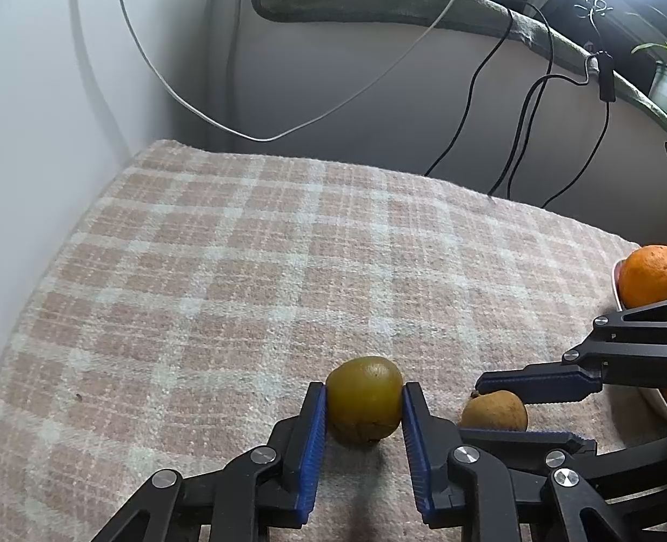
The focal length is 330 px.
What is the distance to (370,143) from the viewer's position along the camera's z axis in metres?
0.40

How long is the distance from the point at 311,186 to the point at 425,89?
22.4 centimetres

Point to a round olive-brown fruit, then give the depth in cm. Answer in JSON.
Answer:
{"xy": [365, 423], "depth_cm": 10.6}

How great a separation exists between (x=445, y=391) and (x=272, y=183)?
0.591 feet

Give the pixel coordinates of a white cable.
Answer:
[262, 140]

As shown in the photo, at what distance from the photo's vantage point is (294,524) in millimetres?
62

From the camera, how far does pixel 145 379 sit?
0.12 meters

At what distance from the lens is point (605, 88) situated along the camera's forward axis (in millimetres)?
272

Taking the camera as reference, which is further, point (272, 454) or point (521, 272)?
point (521, 272)

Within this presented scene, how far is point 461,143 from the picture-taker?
1.268ft

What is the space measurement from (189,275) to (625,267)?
279mm

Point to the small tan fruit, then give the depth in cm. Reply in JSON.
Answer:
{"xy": [495, 412], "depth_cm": 11.3}

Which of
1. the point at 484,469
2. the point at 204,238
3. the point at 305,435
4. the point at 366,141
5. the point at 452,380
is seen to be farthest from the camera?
the point at 366,141

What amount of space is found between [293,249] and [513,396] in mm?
139

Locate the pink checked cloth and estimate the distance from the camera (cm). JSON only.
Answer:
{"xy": [242, 271], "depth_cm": 17.4}

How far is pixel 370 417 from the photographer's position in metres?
0.10

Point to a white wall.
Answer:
(20, 82)

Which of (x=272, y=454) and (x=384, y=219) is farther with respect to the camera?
(x=384, y=219)

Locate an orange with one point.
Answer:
(661, 277)

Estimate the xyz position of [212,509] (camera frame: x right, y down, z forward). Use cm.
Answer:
(-3.0, 5.4, 6.0)

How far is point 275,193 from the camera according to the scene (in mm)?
228

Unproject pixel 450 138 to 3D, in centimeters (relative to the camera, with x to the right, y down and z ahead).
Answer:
(14.4, -17.4, 38.3)

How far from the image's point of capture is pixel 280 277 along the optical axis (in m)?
0.17
